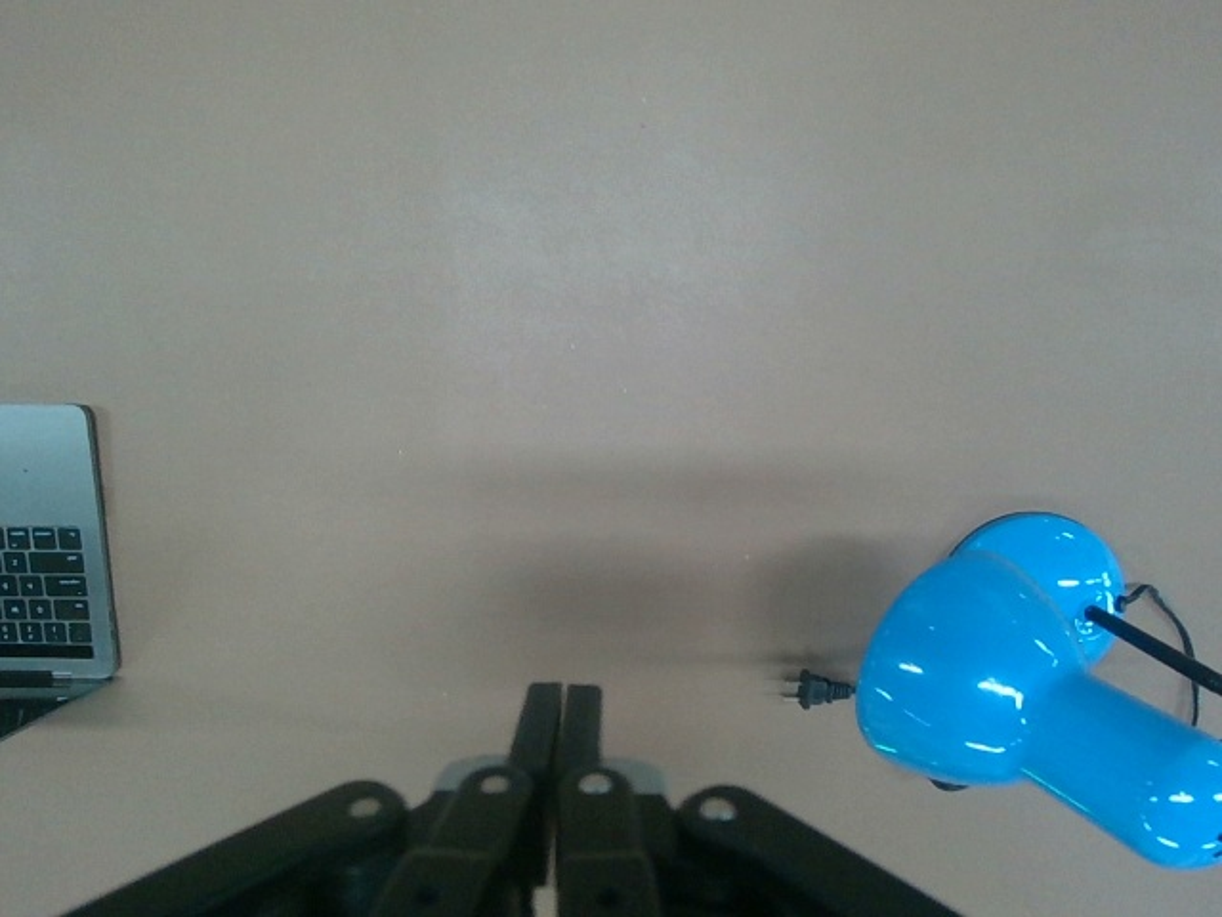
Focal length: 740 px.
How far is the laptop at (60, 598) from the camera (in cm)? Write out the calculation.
Physical size ≈ 23.0 cm
Edge pixels: (60, 405), (60, 705)
Apparent size = 705 - 405 = 300 px
Distance from the camera = focal length × physical size / apparent size = 740 × 23.0 / 300 = 56.7 cm
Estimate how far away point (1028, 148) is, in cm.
50.4
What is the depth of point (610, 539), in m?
0.55
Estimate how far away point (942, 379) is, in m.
0.53
